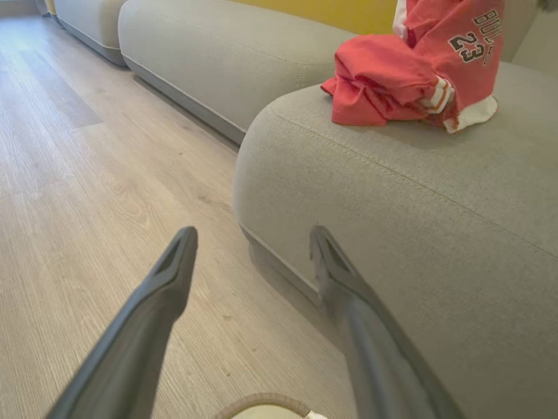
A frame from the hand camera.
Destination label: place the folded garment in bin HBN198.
What distance separates the red clothing at x=384, y=88 from the camera? I need it in metres.
=> 0.335 metres
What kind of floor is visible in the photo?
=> The floor is light-coloured and looks like wood planks.
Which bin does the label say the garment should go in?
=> Bin HBN198
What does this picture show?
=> A gripper's two dark fingers reach over a light wood-look floor beside rounded grey upholstered seats, one of which has a red jersey with the number 23 lying on it.
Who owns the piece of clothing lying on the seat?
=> The photo can't tell us who owns it.
